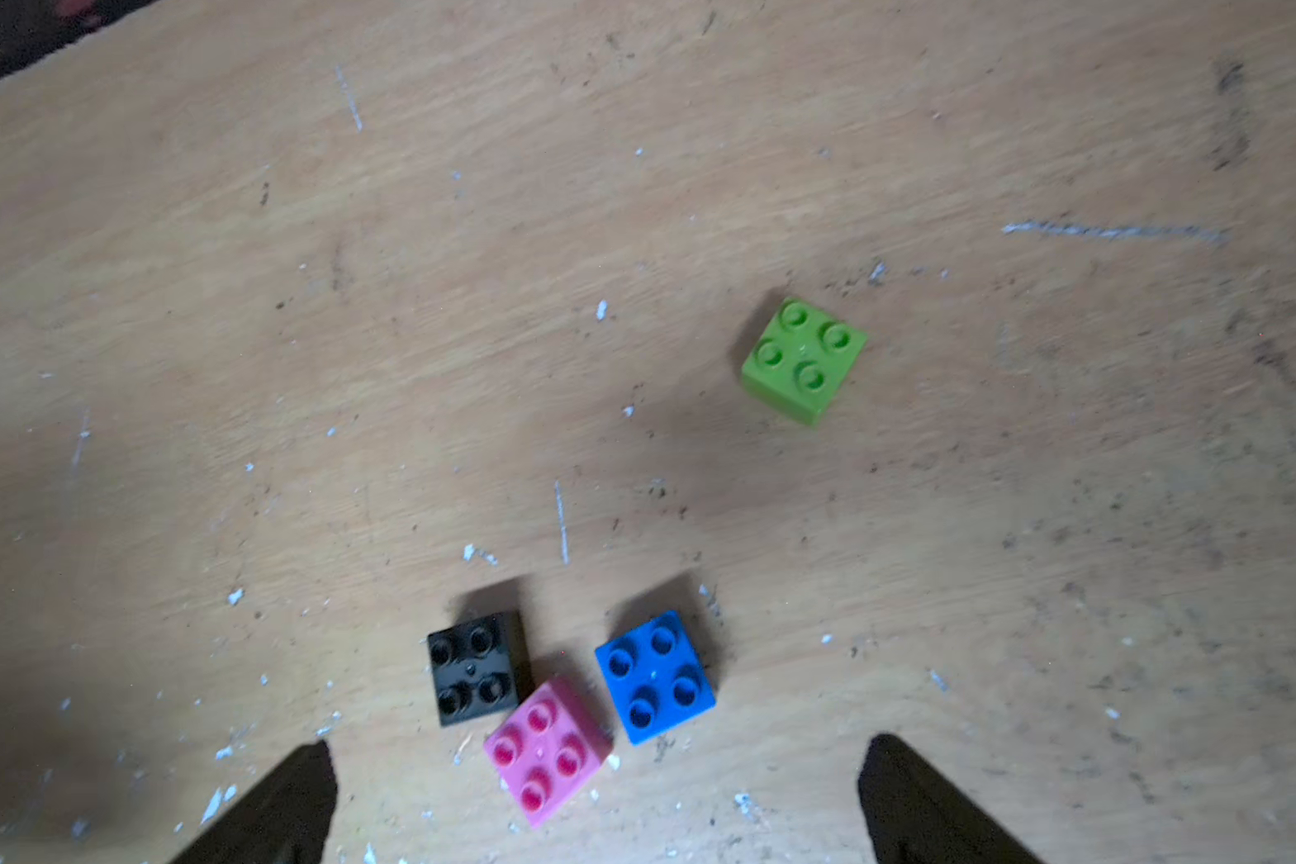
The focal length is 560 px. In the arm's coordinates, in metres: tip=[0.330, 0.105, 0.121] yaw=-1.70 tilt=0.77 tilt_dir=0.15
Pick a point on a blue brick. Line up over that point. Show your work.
Blue brick: pixel (652, 673)
Spot straight below the gripper: (656, 698)
Offset right in the picture ≈ -0.002 m
Offset up in the picture ≈ 0.008 m
Picture right, in the arm's axes = (cos(yaw), sin(yaw)) = (cos(-1.70), sin(-1.70)) = (-0.129, -0.992)
Picture up, in the arm's axes = (-sin(yaw), cos(yaw)) = (0.992, -0.129)
Move = offset right × picture right + offset up × picture up = -0.002 × (-0.129, -0.992) + 0.008 × (0.992, -0.129) = (0.008, 0.001) m
Goal = tip + move = (0.330, 0.105) + (0.008, 0.001) = (0.338, 0.106) m
Distance to move = √(0.008² + 0.001²) = 0.008 m
Lined up before the move (within 0.02 m)? 0.008 < 0.02, so yes
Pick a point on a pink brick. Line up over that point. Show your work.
Pink brick: pixel (548, 749)
Spot straight below the gripper: (656, 698)
Offset right in the picture ≈ -0.038 m
Offset up in the picture ≈ -0.016 m
Picture right, in the arm's axes = (cos(yaw), sin(yaw)) = (cos(-1.70), sin(-1.70)) = (-0.129, -0.992)
Picture up, in the arm's axes = (-sin(yaw), cos(yaw)) = (0.992, -0.129)
Move = offset right × picture right + offset up × picture up = -0.038 × (-0.129, -0.992) + (-0.016) × (0.992, -0.129) = (-0.011, 0.040) m
Goal = tip + move = (0.330, 0.105) + (-0.011, 0.040) = (0.319, 0.145) m
Distance to move = √((-0.011)² + 0.040²) = 0.041 m
Lined up before the move (within 0.02 m)? 0.041 ≥ 0.02, so no
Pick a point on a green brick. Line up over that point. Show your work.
Green brick: pixel (807, 349)
Spot straight below the gripper: (656, 698)
Offset right in the picture ≈ 0.056 m
Offset up in the picture ≈ 0.111 m
Picture right, in the arm's axes = (cos(yaw), sin(yaw)) = (cos(-1.70), sin(-1.70)) = (-0.129, -0.992)
Picture up, in the arm's axes = (-sin(yaw), cos(yaw)) = (0.992, -0.129)
Move = offset right × picture right + offset up × picture up = 0.056 × (-0.129, -0.992) + 0.111 × (0.992, -0.129) = (0.103, -0.070) m
Goal = tip + move = (0.330, 0.105) + (0.103, -0.070) = (0.433, 0.035) m
Distance to move = √(0.103² + (-0.070)²) = 0.125 m
Lined up before the move (within 0.02 m)? 0.125 ≥ 0.02, so no
